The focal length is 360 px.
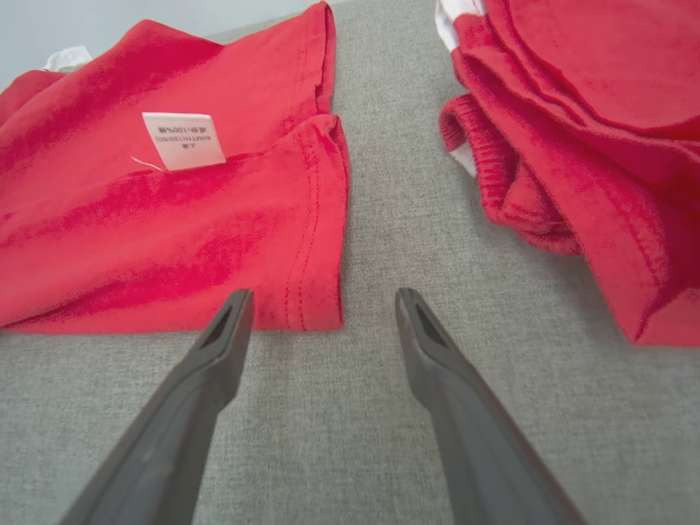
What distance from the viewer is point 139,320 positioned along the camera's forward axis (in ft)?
0.457

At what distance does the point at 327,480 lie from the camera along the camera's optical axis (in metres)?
0.111

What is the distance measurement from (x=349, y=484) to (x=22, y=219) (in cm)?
19.2

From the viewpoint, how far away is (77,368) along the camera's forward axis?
0.139 m

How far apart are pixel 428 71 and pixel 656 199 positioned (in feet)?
0.461

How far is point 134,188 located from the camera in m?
0.163

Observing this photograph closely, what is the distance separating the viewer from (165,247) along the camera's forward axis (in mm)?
144

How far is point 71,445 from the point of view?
0.127 metres

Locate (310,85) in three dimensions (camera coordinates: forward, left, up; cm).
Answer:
(19.2, 2.1, 9.5)

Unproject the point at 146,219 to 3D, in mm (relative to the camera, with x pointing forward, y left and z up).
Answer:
(160, 93, 20)

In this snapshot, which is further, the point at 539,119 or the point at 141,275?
the point at 141,275

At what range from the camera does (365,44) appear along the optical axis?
0.733 feet

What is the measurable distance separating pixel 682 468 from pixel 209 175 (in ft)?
0.642

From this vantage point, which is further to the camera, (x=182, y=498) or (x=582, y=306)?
(x=582, y=306)

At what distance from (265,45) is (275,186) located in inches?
5.53

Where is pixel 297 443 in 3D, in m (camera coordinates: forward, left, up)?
(0.116, 0.017, -0.059)

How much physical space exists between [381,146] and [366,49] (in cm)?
9.2

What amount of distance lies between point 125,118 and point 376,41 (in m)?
0.165

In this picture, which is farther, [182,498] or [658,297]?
[658,297]

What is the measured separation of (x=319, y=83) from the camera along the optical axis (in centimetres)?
19.2

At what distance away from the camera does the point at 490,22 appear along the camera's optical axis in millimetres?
134

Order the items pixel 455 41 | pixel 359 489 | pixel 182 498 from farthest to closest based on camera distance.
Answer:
pixel 455 41, pixel 359 489, pixel 182 498

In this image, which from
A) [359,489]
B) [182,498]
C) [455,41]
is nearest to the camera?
[182,498]
